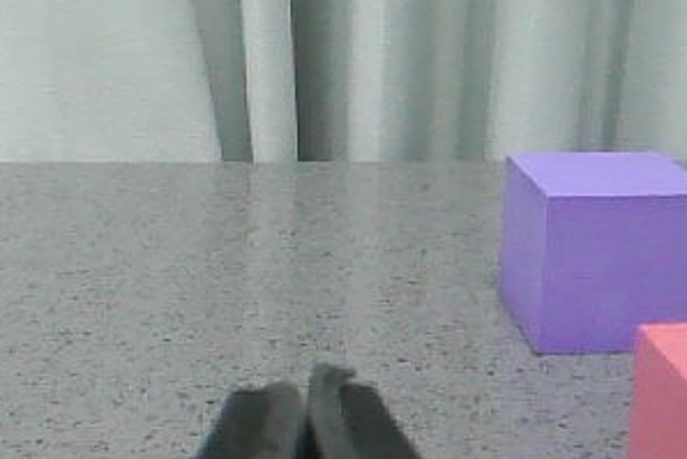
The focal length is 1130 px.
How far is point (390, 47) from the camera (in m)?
0.660
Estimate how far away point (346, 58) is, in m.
0.678
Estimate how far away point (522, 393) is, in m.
0.378
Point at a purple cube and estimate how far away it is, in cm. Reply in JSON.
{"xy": [607, 231], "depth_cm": 39.4}
